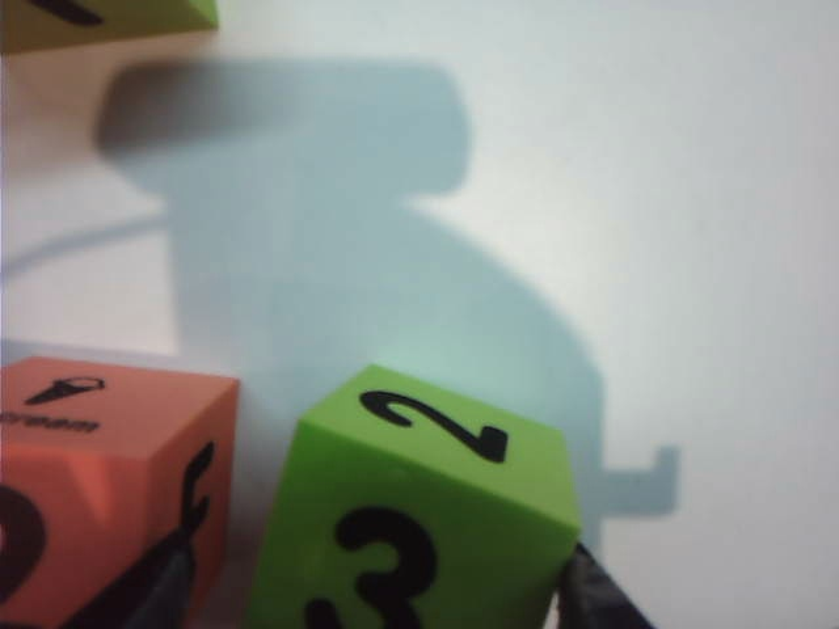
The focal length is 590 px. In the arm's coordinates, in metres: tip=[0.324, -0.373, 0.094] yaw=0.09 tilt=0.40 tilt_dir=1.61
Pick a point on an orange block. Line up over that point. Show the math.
Orange block: pixel (98, 492)
Going straight down, the gripper lands at: (373, 548)
Error right in the picture ≈ -0.043 m
Error up in the picture ≈ 0.009 m
Picture right, in the arm's axes = (cos(yaw), sin(yaw)) = (cos(0.09), sin(0.09)) = (0.996, 0.090)
Picture up, in the arm's axes = (-sin(yaw), cos(yaw)) = (-0.090, 0.996)
Move = error right * picture right + error up * picture up = -0.043 * (0.996, 0.090) + 0.009 * (-0.090, 0.996) = (-0.044, 0.005) m
New position = tip + move = (0.324, -0.373) + (-0.044, 0.005) = (0.280, -0.368) m
Length of the move = sqrt((-0.044)^2 + 0.005^2) = 0.044 m
Lined up to begin with (within 0.02 m)? 0.044 >= 0.02, so no
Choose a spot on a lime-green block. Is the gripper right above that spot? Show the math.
Lime-green block: pixel (413, 526)
Going straight down, the gripper lands at: (373, 548)
Error right in the picture ≈ 0.006 m
Error up in the picture ≈ 0.004 m
Picture right, in the arm's axes = (cos(yaw), sin(yaw)) = (cos(0.09), sin(0.09)) = (0.996, 0.090)
Picture up, in the arm's axes = (-sin(yaw), cos(yaw)) = (-0.090, 0.996)
Move = error right * picture right + error up * picture up = 0.006 * (0.996, 0.090) + 0.004 * (-0.090, 0.996) = (0.006, 0.005) m
New position = tip + move = (0.324, -0.373) + (0.006, 0.005) = (0.330, -0.368) m
Length of the move = sqrt(0.006^2 + 0.005^2) = 0.008 m
Lined up (within 0.02 m)? 0.008 < 0.02, so yes
